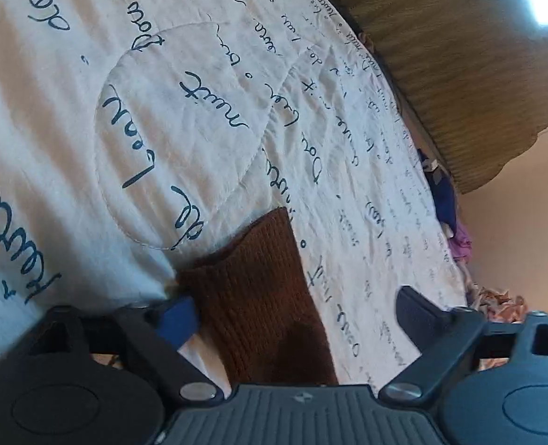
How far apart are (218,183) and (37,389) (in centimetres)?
12.5

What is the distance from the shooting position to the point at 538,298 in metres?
1.777

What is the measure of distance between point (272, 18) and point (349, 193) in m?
0.176

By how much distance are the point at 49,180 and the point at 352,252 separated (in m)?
0.233

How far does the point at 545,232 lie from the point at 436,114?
56.27 inches

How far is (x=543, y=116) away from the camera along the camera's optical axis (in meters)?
1.224

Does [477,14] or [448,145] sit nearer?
[477,14]

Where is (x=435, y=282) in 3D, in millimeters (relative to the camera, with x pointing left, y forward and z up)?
(-258, 517, -99)

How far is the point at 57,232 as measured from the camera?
0.096 metres

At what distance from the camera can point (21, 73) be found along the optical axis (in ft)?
0.290

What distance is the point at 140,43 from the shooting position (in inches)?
5.74

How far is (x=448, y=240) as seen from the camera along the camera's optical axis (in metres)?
1.065

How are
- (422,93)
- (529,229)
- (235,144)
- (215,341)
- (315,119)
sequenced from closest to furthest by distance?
(215,341) → (235,144) → (315,119) → (422,93) → (529,229)

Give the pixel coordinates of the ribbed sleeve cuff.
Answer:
(255, 269)

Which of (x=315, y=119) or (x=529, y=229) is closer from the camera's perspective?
(x=315, y=119)

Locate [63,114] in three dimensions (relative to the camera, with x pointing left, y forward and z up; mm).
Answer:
(74, 102, 37)

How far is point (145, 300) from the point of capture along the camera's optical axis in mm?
119

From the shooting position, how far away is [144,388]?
5.9 cm
